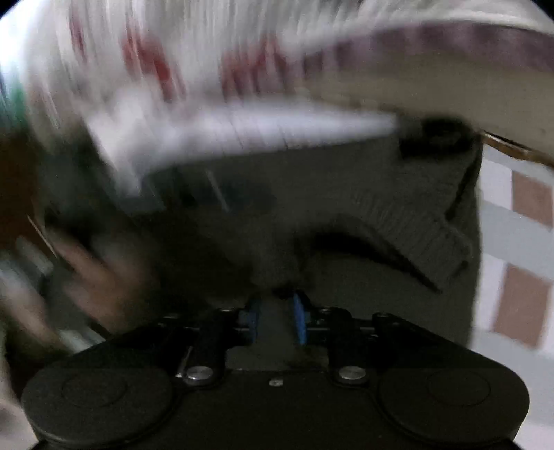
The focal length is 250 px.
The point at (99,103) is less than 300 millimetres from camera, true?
no

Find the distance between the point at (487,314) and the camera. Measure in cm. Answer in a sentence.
In camera coordinates, the point at (487,314) has a depth of 16.5 centimetres.

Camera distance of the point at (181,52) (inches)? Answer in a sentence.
In this image, the depth of the point at (181,52) is roughly 15.4 inches.

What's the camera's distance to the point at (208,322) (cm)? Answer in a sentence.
Along the camera's viewing axis, the point at (208,322) is 8.3 centimetres out.

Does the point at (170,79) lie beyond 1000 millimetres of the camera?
no

